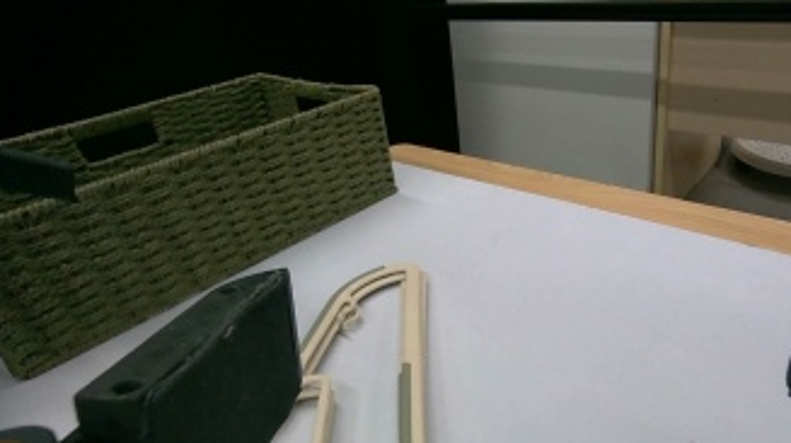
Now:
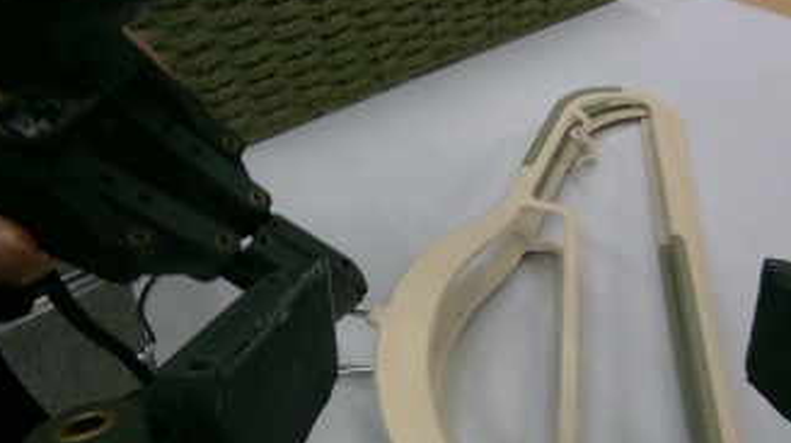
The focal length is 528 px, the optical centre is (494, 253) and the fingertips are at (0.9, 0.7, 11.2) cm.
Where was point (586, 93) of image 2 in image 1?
[356, 279]
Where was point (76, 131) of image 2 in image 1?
out of view
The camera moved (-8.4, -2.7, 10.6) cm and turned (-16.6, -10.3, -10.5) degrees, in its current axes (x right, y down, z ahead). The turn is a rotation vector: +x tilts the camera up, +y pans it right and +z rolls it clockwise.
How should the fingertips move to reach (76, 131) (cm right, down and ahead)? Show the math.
Same point in image 1: out of view, so can't triangulate
Depth ≈ 14.4 cm
Right of the camera ≈ -11.6 cm
Down from the camera ≈ -3.4 cm
Offset = (right, down, depth) - fingertips = (-11.6, -3.4, 14.4) - (0.9, 0.7, 11.2) = (-12.5, -4.1, 3.2) cm
Would the fingertips close on that exact spot? no
